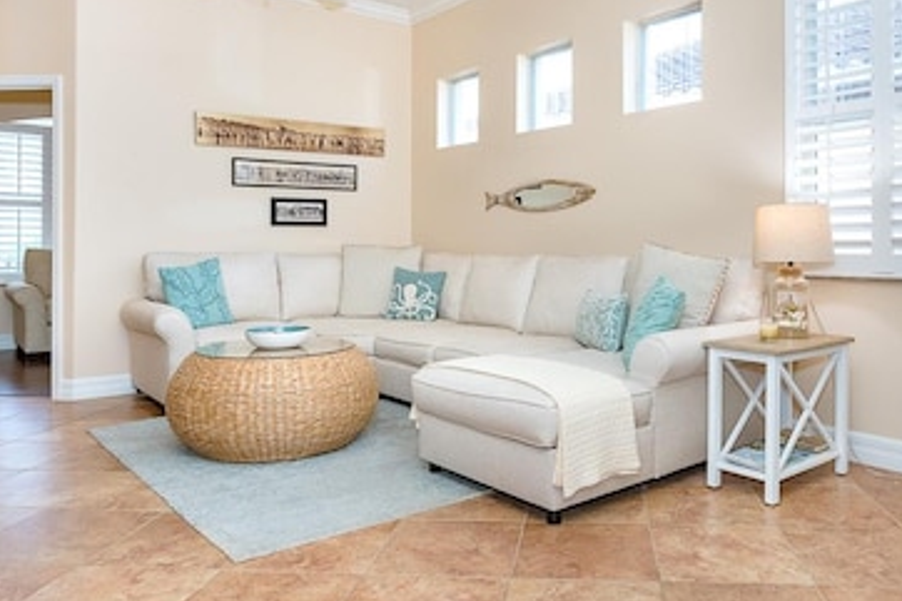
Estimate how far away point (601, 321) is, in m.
3.65
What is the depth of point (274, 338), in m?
3.42
